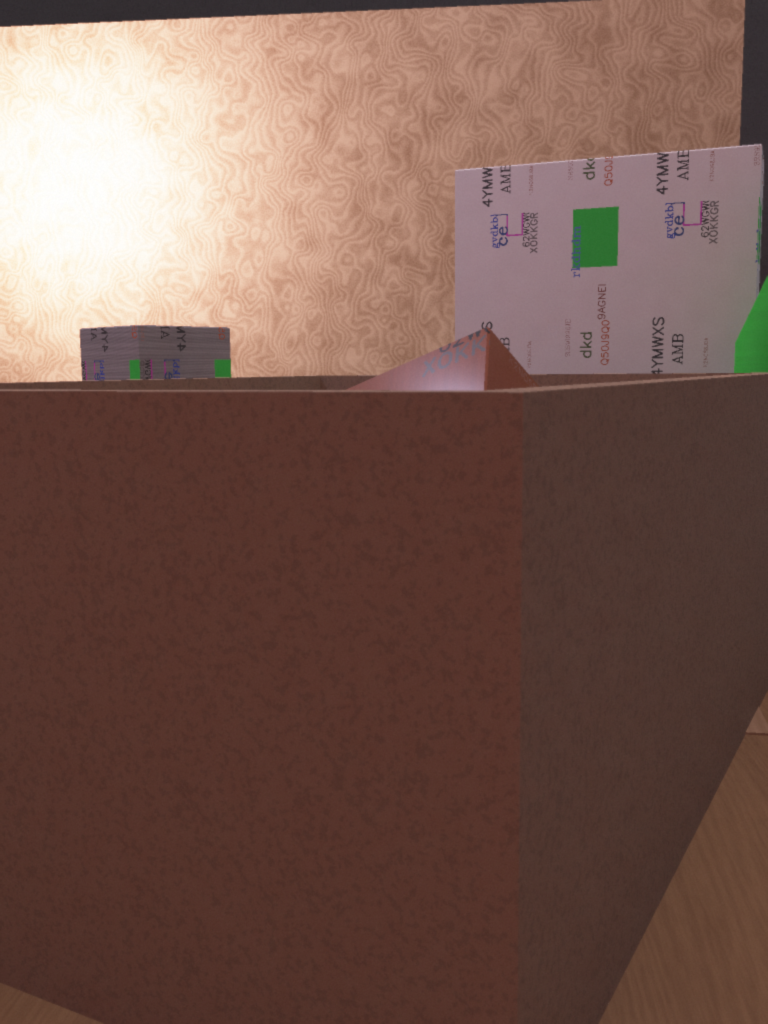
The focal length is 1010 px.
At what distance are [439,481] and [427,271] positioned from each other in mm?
924

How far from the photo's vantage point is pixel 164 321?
112.8cm

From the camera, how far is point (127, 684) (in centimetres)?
25.3

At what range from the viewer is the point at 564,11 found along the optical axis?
3.419 ft

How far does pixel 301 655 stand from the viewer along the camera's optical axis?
0.227 meters

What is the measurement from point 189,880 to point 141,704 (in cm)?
4.5

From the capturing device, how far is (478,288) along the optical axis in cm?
69.5

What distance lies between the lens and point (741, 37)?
1.029 meters

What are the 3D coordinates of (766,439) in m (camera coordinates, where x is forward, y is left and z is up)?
(0.487, -0.184, 0.035)

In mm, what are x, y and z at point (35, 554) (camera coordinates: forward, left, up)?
(263, 91, -11)

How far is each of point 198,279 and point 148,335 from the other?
0.518 m

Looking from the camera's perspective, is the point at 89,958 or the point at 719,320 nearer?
the point at 89,958

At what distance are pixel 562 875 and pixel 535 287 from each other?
50.7 centimetres

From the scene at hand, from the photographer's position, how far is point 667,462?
1.000 feet

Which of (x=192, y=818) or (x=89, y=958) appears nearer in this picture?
(x=192, y=818)

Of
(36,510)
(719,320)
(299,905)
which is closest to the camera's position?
(299,905)

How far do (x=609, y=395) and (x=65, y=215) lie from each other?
101.2 cm

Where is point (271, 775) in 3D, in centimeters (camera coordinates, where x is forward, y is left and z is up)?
(23.5, 2.6, -6.1)

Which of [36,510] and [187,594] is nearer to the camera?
[187,594]

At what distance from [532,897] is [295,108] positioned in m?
1.014

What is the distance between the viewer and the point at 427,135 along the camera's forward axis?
3.519ft

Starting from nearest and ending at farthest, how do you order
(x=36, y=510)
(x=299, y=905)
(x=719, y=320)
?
(x=299, y=905), (x=36, y=510), (x=719, y=320)

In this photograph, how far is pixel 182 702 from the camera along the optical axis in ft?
0.805
